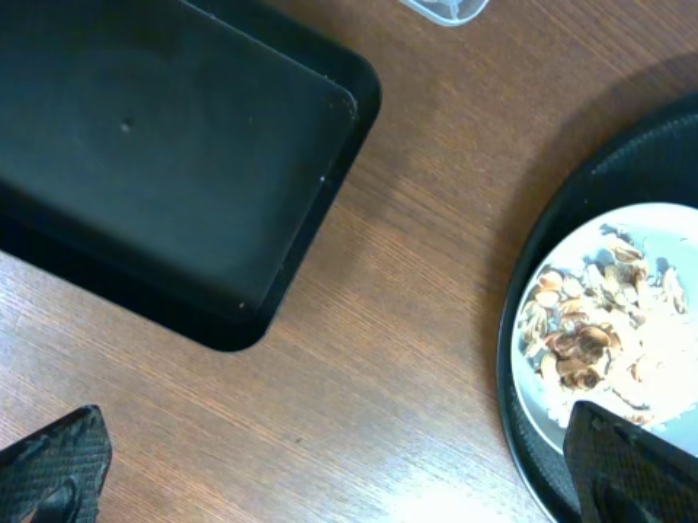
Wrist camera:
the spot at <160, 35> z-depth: 285 mm
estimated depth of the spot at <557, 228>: 321 mm
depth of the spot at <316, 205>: 306 mm
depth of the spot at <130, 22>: 283 mm
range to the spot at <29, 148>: 286 mm
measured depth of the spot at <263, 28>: 286 mm
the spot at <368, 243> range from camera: 314 mm
